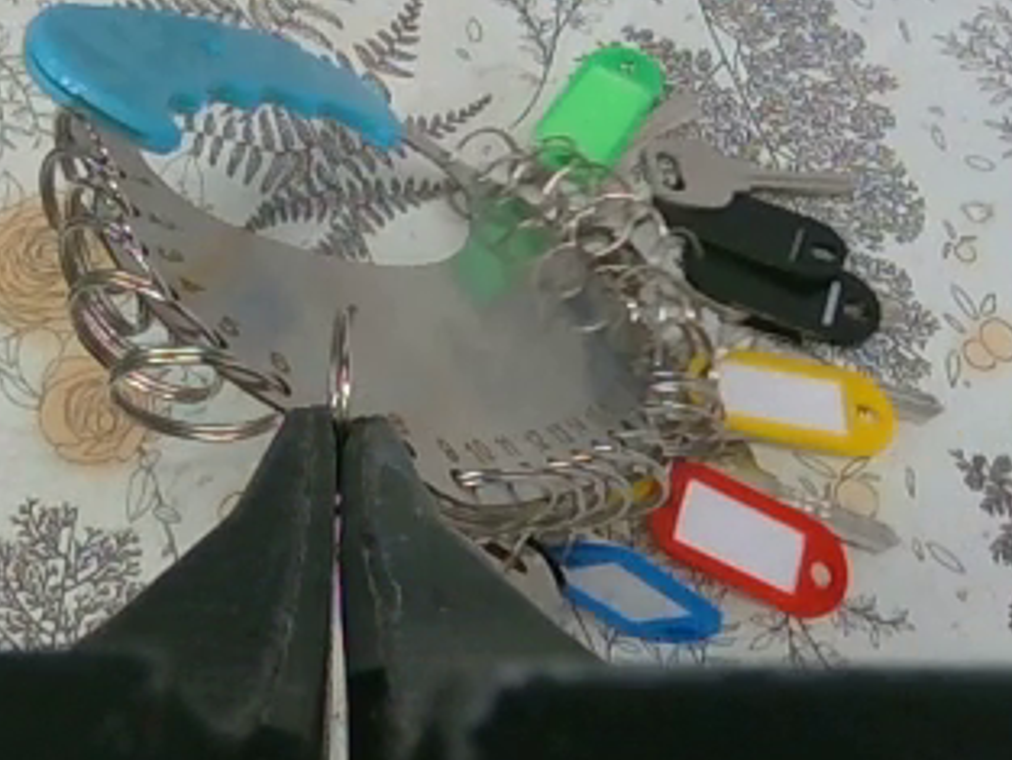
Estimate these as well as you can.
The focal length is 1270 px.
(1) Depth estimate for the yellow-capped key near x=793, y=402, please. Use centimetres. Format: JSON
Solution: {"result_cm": 28.6}
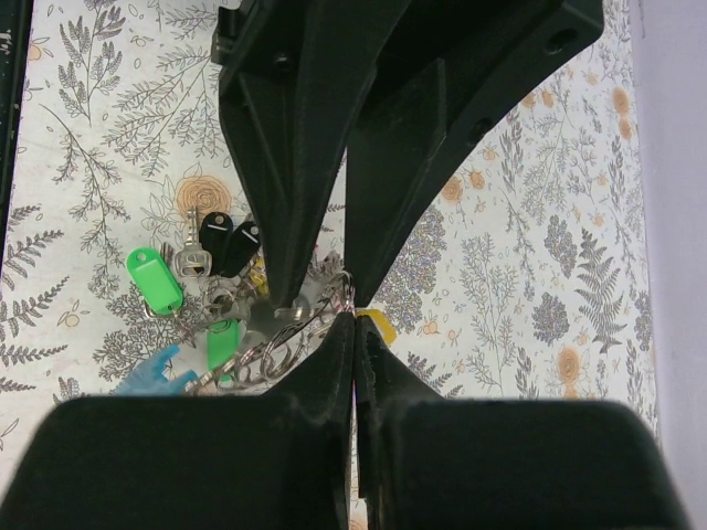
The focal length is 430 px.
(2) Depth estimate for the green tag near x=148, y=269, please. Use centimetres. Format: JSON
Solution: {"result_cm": 28.9}
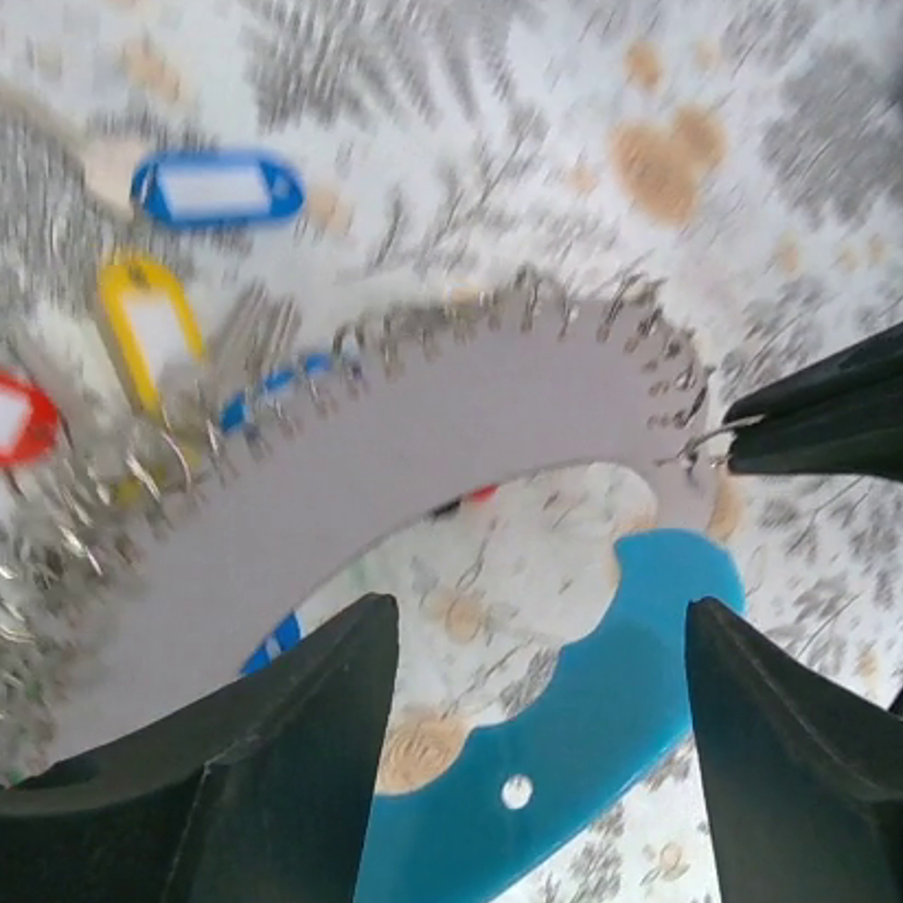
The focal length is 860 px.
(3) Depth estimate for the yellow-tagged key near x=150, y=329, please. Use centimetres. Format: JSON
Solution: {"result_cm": 22.3}
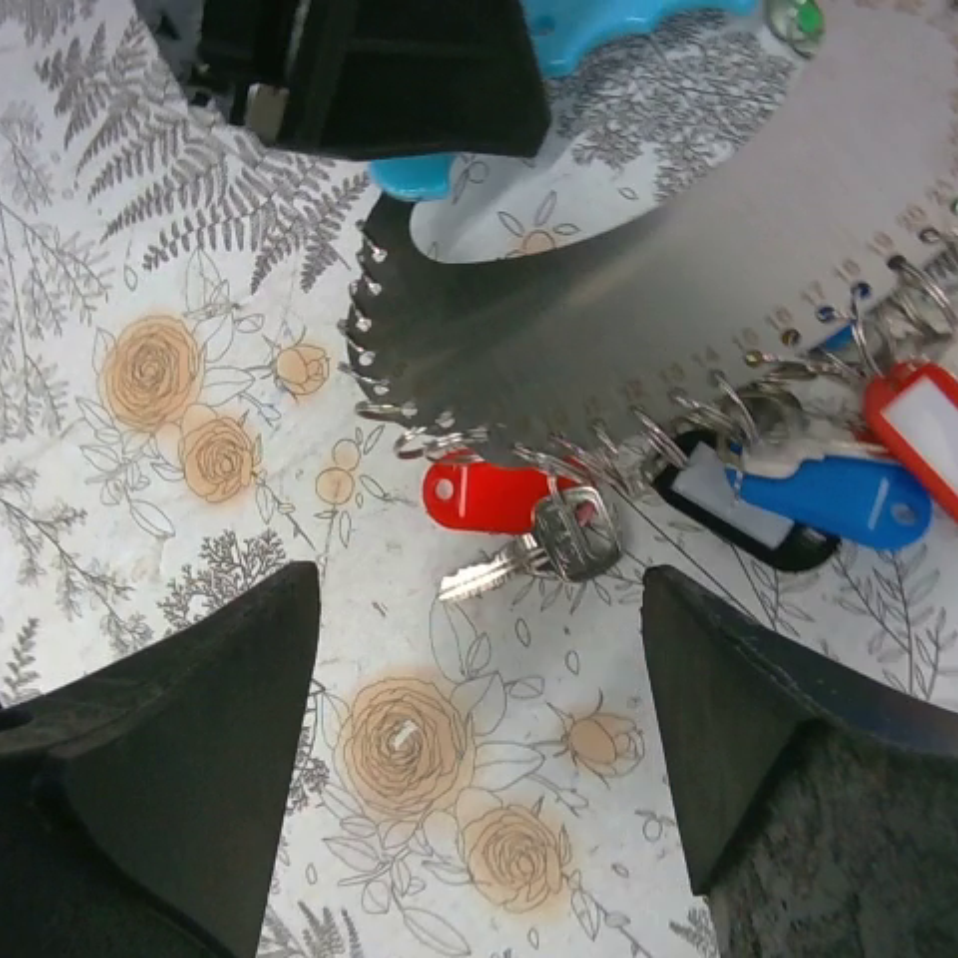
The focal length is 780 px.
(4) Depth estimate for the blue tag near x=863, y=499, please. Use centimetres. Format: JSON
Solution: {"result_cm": 18.2}
